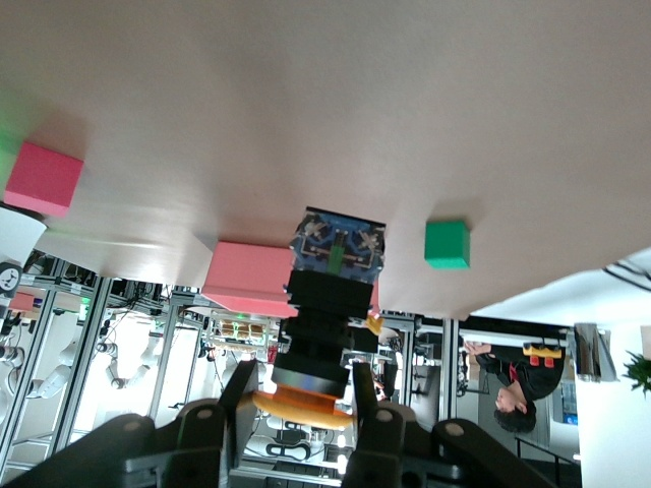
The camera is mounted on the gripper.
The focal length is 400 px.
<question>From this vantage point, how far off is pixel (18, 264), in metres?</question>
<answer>0.671</answer>
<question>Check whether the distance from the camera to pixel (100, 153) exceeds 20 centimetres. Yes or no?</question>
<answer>yes</answer>
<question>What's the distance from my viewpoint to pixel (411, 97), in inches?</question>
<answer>11.1</answer>
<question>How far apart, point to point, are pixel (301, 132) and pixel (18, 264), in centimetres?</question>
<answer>61.7</answer>
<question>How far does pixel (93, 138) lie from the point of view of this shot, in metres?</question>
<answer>0.400</answer>
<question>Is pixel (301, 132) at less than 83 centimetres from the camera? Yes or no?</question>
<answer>yes</answer>
